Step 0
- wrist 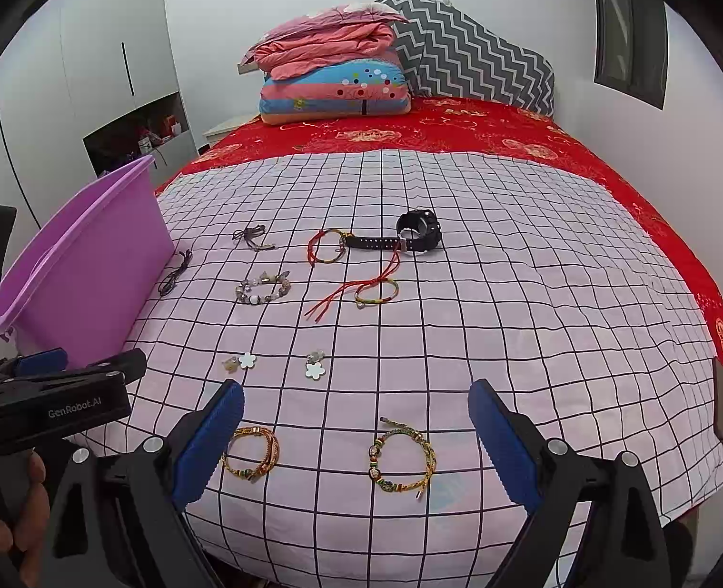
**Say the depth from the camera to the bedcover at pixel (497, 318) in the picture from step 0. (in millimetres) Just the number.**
319

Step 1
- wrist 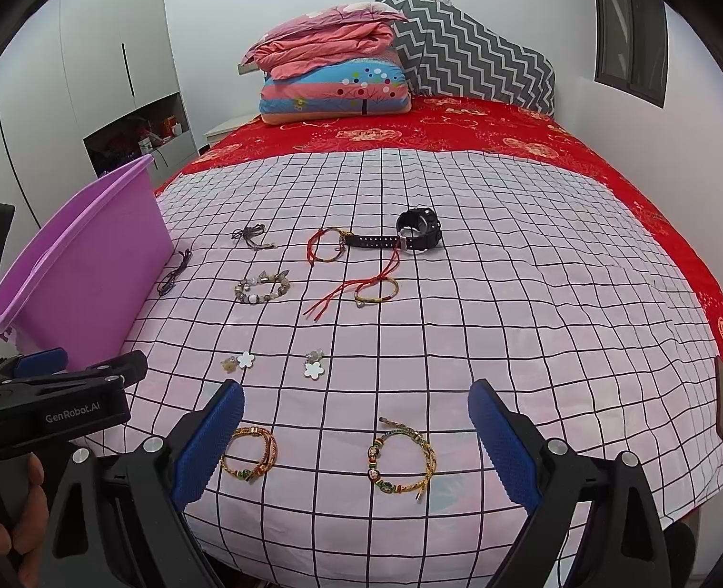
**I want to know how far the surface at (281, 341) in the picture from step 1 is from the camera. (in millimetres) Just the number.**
312

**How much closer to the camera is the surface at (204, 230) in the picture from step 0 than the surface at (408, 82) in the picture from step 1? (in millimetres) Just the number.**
914

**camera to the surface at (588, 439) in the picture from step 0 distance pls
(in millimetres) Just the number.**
202

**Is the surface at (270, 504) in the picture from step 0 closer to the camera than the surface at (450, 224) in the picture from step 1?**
Yes.

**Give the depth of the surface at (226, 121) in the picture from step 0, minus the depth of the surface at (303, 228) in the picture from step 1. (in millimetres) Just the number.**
1324

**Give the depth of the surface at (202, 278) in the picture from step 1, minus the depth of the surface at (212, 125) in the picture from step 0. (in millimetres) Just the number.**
-1498

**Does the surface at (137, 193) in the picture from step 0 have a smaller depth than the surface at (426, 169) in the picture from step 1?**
Yes.

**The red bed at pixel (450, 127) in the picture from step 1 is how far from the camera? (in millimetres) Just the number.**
942

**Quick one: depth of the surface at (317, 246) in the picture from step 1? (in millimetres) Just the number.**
432

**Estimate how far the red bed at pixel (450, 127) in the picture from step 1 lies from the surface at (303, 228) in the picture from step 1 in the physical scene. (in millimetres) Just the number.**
826

